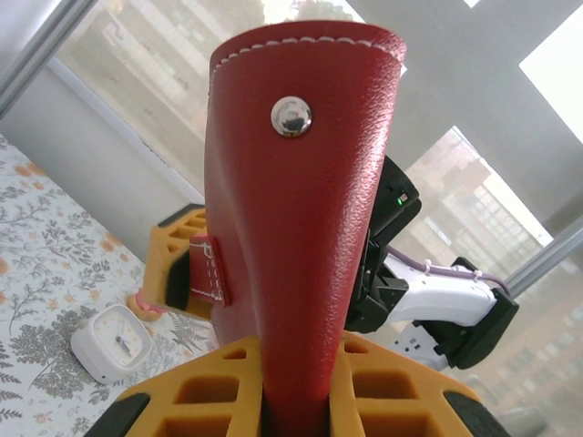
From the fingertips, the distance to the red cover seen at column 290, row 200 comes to 5.2 cm.
